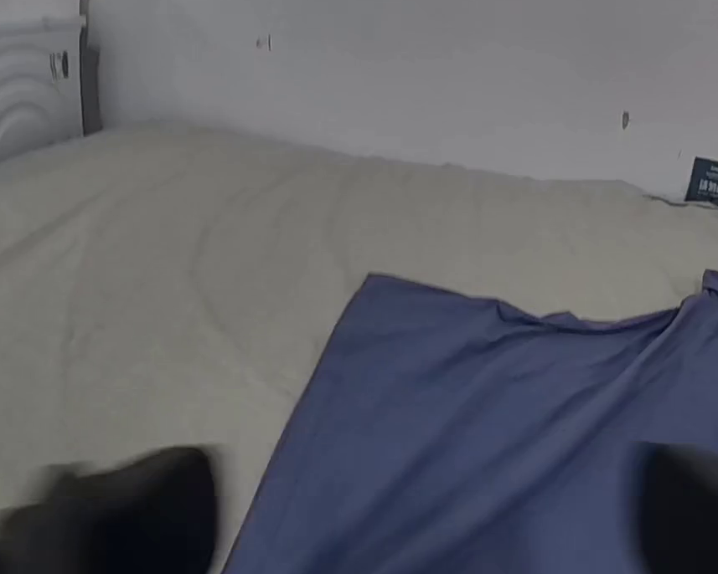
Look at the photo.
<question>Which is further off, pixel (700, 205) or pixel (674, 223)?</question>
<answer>pixel (700, 205)</answer>
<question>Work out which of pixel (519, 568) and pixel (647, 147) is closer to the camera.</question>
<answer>pixel (519, 568)</answer>
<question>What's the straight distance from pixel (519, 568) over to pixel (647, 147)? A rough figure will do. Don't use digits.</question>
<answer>one hundred thirteen centimetres</answer>
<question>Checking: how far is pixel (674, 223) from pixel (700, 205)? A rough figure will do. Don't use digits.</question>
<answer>twenty-seven centimetres</answer>
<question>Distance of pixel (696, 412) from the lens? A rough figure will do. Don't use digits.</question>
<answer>thirty-seven centimetres</answer>
